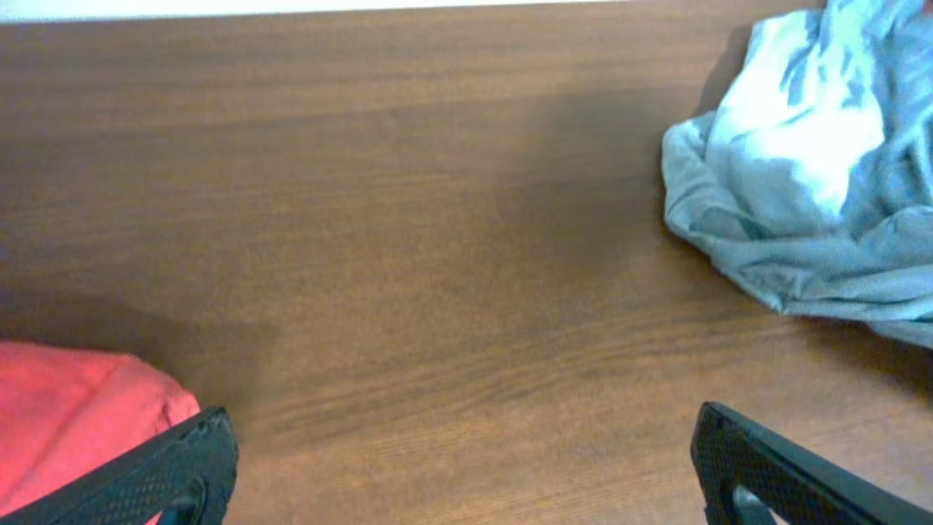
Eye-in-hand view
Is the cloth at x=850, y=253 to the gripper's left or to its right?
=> right
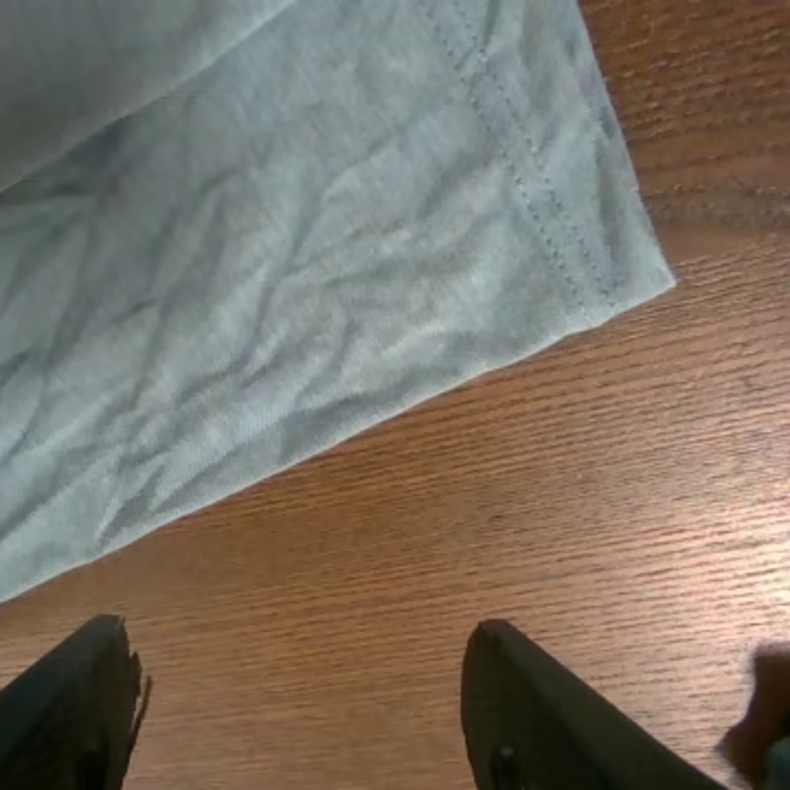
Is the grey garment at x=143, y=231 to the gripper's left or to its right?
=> left
